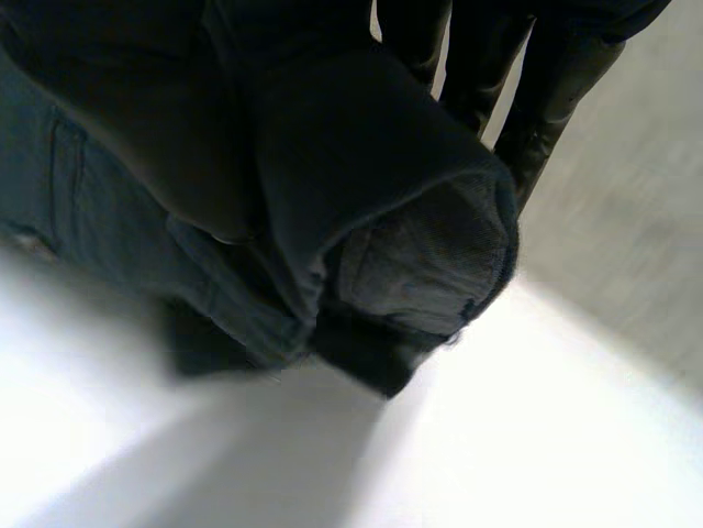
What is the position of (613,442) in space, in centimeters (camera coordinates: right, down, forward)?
(26.3, 18.1, 42.5)

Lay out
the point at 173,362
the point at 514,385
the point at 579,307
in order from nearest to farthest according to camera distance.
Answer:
the point at 173,362 → the point at 514,385 → the point at 579,307

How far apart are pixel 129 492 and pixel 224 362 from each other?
89mm

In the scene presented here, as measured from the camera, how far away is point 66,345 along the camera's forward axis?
21.6 centimetres

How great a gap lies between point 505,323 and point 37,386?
480mm

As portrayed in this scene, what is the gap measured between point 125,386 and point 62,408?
0.095 ft

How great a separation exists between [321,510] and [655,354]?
60.0cm

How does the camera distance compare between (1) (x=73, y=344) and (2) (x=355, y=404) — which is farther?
(2) (x=355, y=404)

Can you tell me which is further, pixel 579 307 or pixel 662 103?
pixel 579 307

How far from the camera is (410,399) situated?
1.044 ft

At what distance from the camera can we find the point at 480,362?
419mm

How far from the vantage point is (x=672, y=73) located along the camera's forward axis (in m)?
0.543

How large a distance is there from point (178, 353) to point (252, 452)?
0.232 ft

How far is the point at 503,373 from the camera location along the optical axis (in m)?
0.425

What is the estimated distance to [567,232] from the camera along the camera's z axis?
63.5cm

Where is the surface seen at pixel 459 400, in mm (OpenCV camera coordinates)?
(91, 114, 349)

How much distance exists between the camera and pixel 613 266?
61.4cm

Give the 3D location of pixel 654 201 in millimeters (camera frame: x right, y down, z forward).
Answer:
(413, -79, 577)

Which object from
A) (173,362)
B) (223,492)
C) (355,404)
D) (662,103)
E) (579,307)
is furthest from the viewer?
(579,307)

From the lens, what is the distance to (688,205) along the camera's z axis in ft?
1.839

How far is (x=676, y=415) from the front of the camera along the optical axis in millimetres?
588

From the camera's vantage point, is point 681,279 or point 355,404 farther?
point 681,279

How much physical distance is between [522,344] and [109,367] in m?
0.436
